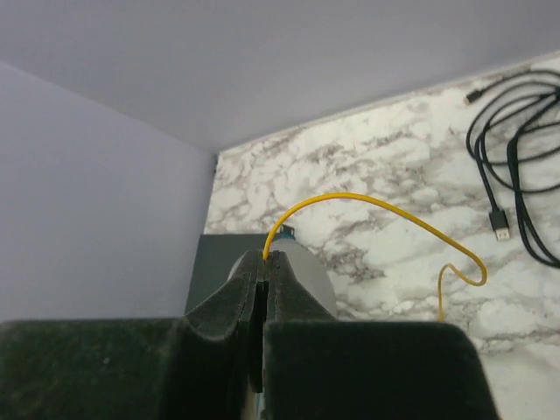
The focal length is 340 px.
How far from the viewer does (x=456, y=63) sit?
21.57 inches

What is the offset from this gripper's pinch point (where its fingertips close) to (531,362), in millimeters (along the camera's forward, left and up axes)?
(263, -309, -164)

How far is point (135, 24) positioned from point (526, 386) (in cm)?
76.3

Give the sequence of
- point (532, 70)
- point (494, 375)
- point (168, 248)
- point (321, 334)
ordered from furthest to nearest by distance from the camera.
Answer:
point (168, 248) > point (532, 70) > point (494, 375) > point (321, 334)

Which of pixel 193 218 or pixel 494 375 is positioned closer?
pixel 494 375

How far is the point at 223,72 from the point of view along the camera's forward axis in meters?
0.658

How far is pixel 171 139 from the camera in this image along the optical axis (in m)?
0.961

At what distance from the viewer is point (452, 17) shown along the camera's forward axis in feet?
1.538

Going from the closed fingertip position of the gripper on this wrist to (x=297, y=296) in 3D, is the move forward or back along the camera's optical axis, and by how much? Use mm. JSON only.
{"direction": "back", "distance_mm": 58}

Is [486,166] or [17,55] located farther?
[17,55]

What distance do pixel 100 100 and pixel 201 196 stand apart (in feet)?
1.179

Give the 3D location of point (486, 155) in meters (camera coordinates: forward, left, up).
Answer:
(0.506, -0.302, 0.084)

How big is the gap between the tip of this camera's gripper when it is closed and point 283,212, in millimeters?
619

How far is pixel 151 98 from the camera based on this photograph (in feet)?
2.583

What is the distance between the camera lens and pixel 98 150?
81.8 cm

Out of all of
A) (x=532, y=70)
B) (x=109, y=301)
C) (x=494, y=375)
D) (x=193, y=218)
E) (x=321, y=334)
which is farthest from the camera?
(x=193, y=218)

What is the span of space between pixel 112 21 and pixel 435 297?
676mm

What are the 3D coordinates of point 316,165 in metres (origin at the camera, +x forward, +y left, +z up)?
(0.740, -0.073, 0.099)

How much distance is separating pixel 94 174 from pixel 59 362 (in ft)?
2.914

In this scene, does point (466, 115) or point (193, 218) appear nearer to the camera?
point (466, 115)

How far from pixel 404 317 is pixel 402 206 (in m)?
0.179

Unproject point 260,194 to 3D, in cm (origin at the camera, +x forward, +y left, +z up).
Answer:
(83.8, 5.4, 4.2)

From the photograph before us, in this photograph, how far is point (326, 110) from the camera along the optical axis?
29.08 inches

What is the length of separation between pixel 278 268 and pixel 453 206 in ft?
1.601

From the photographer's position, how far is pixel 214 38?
573mm

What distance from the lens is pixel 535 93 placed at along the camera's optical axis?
0.488m

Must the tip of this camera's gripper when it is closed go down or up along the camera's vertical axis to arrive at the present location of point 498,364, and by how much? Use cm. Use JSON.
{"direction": "down", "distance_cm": 17.5}
